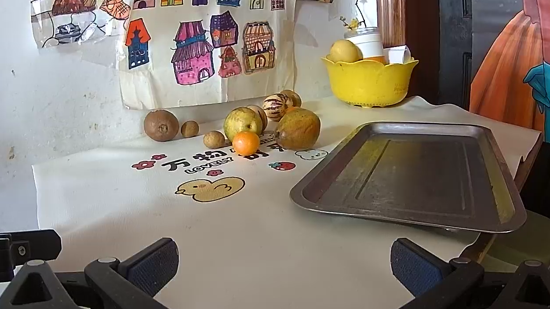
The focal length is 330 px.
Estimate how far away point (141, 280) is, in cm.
9.4
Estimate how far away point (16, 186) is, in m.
0.390
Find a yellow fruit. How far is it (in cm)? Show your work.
Pixel: (343, 51)
Edge pixels: (329, 50), (360, 50)
Apparent size = 360 − 329 = 31 px
Real size ≈ 6.0 cm
Distance from the camera = focal length × real size / apparent size = 330 × 6.0 / 31 = 63.9 cm
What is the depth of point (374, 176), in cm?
34.7
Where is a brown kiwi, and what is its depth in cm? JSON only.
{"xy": [161, 124], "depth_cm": 47.0}
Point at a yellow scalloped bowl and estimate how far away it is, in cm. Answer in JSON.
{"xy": [369, 81], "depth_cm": 61.8}
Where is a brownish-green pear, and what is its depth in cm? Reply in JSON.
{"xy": [298, 128], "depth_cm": 40.5}
